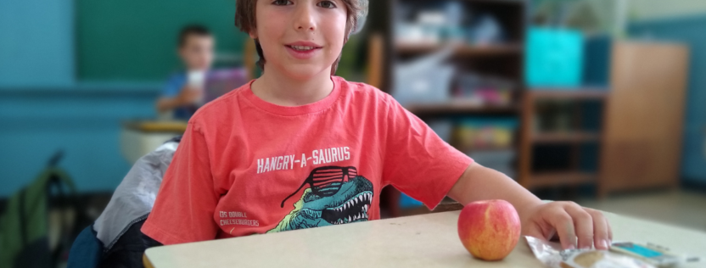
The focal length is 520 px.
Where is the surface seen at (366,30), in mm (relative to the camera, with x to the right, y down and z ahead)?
(75, -592, 2985)

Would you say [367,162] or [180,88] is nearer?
[367,162]

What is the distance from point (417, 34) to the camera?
294cm

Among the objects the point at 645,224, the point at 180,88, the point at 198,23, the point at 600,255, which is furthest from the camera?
the point at 198,23

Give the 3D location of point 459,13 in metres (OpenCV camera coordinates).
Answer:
(0.64, -0.72, 3.15)

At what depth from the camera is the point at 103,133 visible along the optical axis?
3.11 metres

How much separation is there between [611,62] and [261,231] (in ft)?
11.1

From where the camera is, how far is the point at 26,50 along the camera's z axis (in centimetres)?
284

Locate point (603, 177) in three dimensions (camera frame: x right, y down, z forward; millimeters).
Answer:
(1694, 295, 3544)

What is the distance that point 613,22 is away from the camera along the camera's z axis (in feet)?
12.4

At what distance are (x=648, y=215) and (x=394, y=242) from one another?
2.99 metres

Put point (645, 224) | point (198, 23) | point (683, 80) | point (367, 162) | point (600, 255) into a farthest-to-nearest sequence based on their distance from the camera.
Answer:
point (683, 80), point (198, 23), point (367, 162), point (645, 224), point (600, 255)

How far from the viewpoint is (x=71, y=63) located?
2919 millimetres

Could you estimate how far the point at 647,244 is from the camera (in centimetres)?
56

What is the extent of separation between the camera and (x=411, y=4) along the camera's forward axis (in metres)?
3.02

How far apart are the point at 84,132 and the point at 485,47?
2.41 m

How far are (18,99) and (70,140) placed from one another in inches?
13.5

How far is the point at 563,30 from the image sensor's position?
3486mm

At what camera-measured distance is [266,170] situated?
2.40 feet

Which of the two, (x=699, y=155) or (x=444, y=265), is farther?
(x=699, y=155)

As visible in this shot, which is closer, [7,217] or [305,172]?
[305,172]

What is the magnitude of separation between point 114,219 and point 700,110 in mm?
4212

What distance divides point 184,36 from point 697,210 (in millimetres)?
3160
